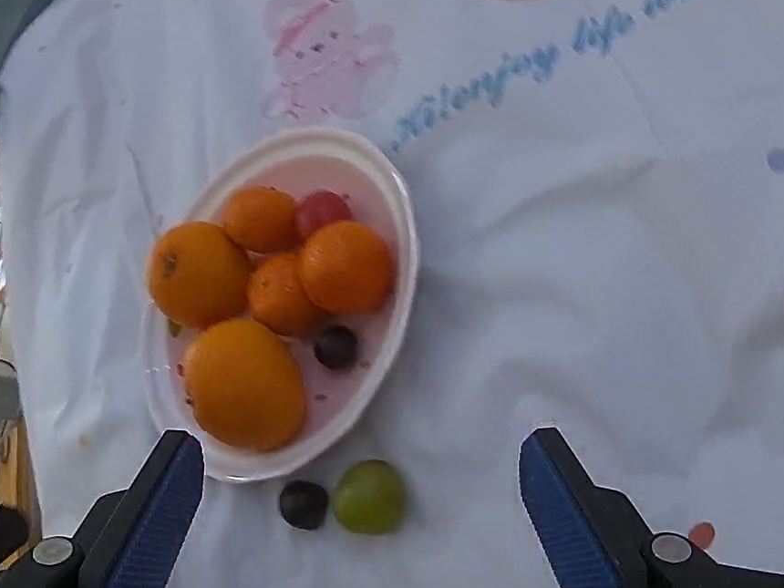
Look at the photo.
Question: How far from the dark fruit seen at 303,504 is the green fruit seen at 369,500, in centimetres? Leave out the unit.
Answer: 4.4

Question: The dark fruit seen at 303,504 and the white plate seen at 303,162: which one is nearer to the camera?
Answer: dark fruit

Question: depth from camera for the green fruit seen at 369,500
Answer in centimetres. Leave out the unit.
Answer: 22.1

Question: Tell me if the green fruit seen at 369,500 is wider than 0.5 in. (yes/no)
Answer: Yes

